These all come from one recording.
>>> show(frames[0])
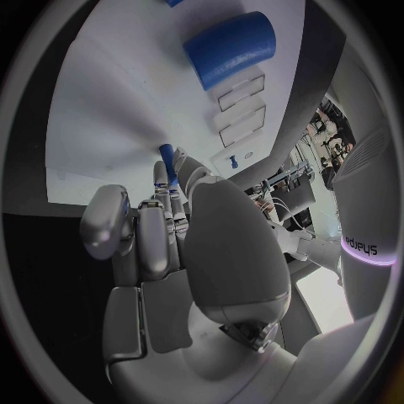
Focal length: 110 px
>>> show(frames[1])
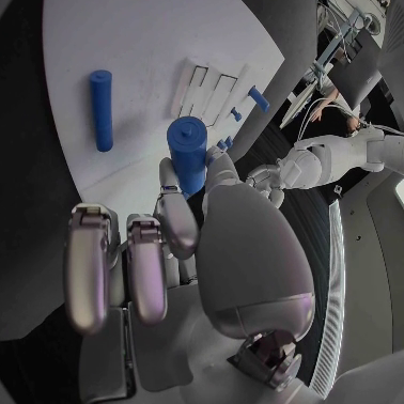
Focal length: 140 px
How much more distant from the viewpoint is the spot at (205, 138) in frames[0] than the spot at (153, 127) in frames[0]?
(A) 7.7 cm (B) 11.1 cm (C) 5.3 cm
(C)
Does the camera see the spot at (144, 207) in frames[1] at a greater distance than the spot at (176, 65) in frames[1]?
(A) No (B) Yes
(B)
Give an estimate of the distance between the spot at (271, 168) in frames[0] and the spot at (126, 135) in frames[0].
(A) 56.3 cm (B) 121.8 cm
(A)
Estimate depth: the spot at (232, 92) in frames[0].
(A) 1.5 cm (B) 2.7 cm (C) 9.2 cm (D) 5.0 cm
(C)
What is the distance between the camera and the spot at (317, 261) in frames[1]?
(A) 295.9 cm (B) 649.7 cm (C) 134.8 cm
(C)
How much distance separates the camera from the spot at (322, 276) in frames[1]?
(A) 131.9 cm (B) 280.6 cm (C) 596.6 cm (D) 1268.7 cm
(A)
